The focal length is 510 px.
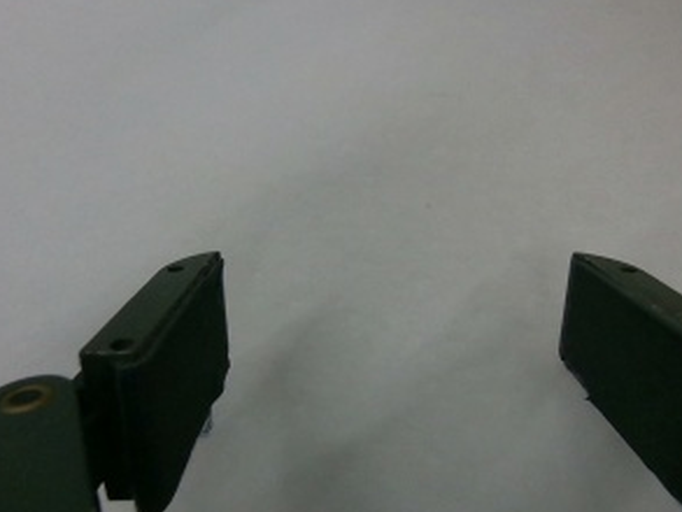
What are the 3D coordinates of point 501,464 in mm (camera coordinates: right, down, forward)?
(34, 44, 107)

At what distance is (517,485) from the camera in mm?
105

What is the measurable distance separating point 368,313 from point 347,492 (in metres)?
0.040

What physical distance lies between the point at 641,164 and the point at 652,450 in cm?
8.4

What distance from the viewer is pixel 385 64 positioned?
157 mm

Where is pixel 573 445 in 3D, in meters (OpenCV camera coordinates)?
(0.049, 0.040, 0.106)

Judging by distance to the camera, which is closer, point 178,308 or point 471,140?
point 178,308

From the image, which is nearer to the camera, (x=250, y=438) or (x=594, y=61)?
(x=250, y=438)

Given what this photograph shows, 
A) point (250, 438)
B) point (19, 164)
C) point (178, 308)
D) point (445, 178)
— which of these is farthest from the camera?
point (19, 164)

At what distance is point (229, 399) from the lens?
0.121 meters

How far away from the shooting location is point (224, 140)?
15.4cm

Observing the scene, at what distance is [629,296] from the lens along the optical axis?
0.076 metres

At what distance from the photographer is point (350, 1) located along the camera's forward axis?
0.565ft

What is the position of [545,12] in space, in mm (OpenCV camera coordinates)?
(65, -78, 157)

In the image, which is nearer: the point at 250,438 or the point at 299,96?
the point at 250,438

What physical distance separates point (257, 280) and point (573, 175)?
88 mm

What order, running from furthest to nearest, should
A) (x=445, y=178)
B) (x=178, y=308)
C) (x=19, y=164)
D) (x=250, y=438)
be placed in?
(x=19, y=164) → (x=445, y=178) → (x=250, y=438) → (x=178, y=308)

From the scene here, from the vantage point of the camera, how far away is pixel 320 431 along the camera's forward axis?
0.115m

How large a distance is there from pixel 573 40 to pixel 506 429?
11.7 cm

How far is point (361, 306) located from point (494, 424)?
4.1 centimetres

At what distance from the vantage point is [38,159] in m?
0.162

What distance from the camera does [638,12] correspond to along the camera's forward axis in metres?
0.152
